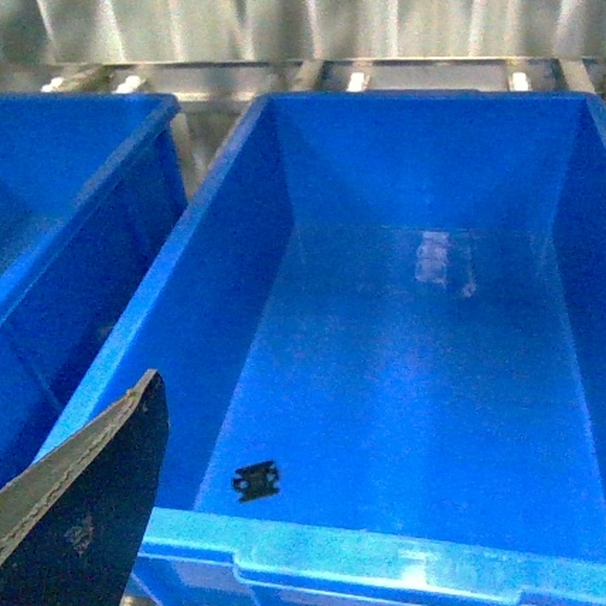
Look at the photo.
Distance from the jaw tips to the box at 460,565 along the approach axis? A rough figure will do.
6 cm

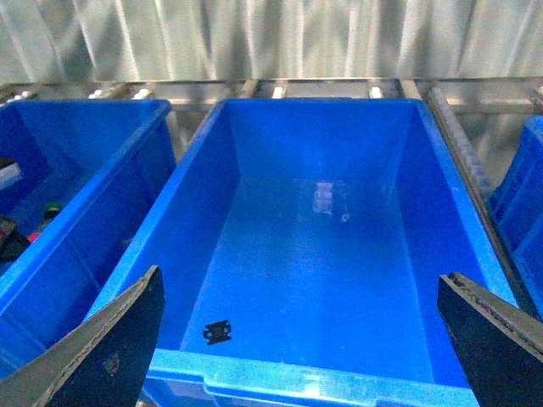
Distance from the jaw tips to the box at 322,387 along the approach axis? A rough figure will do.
6 cm

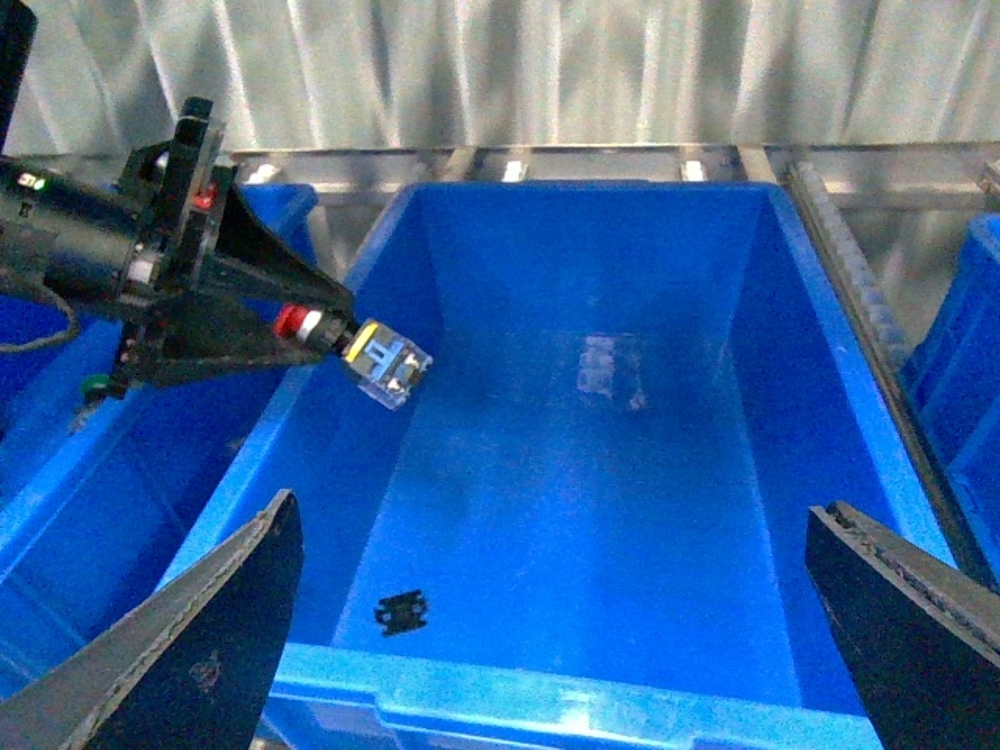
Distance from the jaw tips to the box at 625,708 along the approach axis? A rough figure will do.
6 cm

